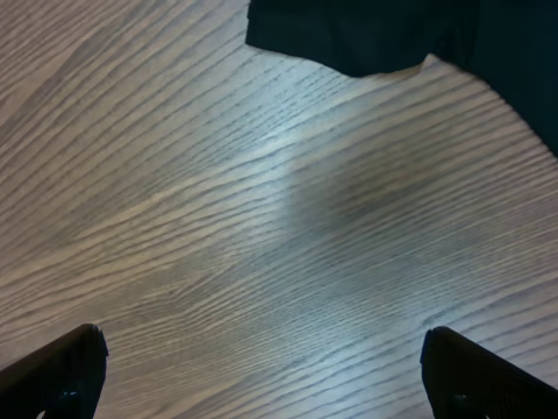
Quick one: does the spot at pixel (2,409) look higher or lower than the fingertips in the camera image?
Lower.
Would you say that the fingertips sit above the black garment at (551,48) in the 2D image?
No.
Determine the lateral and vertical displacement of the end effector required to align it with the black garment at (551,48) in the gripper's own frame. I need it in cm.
16.5cm right; 6.5cm up.
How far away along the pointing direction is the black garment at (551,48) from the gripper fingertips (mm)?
Roughly 163mm.
